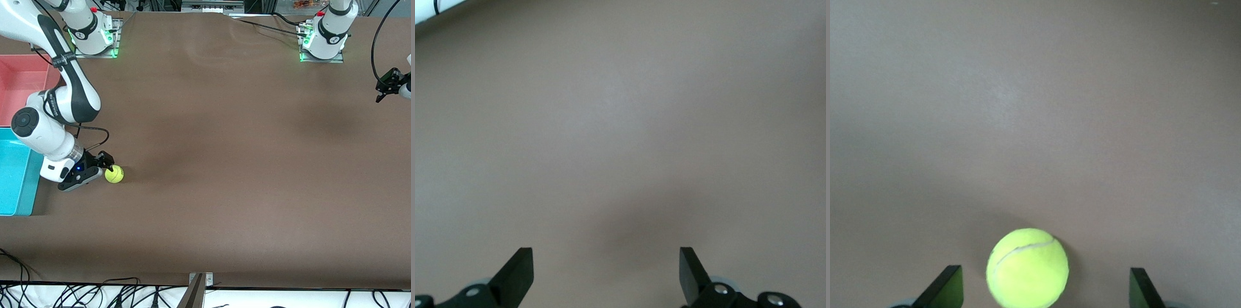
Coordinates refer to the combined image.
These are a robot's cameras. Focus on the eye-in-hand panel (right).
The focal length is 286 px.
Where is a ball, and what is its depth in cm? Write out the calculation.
Location: (1027, 270)
Edge pixels: (986, 271), (1069, 271)
Size in pixels = 1069 - 986 = 83 px
True size ≈ 6.7 cm
Distance from the camera = focal length · true size / size in pixels = 286 · 6.7 / 83 = 23.1 cm
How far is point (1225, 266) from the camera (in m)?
0.264
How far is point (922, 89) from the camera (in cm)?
29.1
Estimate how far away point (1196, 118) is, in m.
0.271
